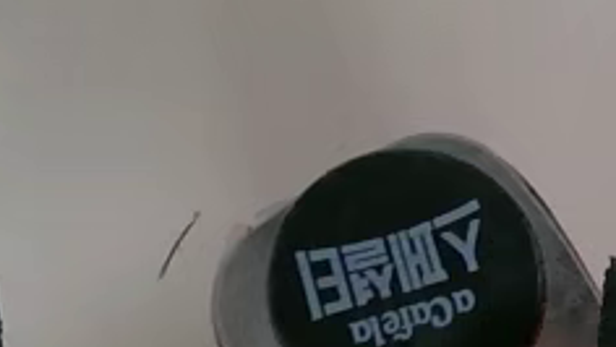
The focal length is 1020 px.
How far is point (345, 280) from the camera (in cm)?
14.5
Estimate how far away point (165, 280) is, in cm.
31.1
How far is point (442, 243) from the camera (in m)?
0.146
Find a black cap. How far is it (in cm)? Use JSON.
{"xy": [405, 270], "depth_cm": 14.5}
